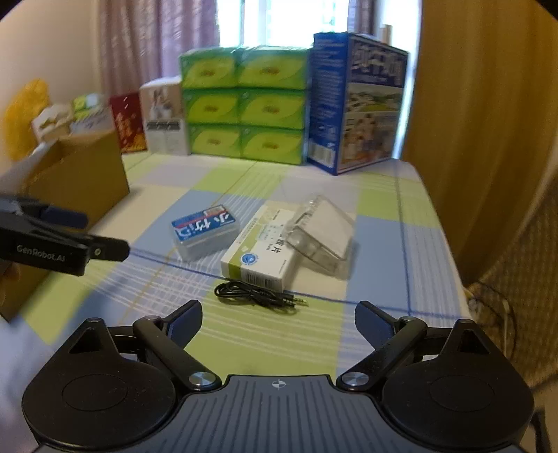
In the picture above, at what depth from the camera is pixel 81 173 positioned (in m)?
0.306

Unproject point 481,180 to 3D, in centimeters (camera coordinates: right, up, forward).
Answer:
(55.5, 16.4, 53.8)

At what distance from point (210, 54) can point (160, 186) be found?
27.8cm

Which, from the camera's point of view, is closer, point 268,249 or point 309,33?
point 268,249

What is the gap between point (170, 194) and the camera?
16.86 inches

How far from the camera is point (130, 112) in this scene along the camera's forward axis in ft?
1.687

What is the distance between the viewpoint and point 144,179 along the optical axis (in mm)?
478

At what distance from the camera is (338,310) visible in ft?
0.846

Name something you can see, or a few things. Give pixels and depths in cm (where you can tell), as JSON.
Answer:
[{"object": "blue label", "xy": [205, 228], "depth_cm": 30.7}, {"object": "coiled black audio cable", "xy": [259, 296]}, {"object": "tall blue carton", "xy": [359, 101], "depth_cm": 41.3}, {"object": "clear plastic case", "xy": [322, 231]}]

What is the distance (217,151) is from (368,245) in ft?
1.268

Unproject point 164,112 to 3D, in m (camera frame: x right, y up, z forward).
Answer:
(-0.257, 0.292, 0.500)

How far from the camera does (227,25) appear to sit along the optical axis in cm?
110.6

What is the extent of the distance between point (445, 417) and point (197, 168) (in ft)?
1.795

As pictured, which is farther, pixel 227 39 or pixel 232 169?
pixel 227 39

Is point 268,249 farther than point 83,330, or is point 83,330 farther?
point 268,249

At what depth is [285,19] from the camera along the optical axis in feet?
3.683

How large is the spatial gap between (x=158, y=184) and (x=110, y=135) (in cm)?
14.2

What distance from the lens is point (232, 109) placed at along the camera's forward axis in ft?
1.543
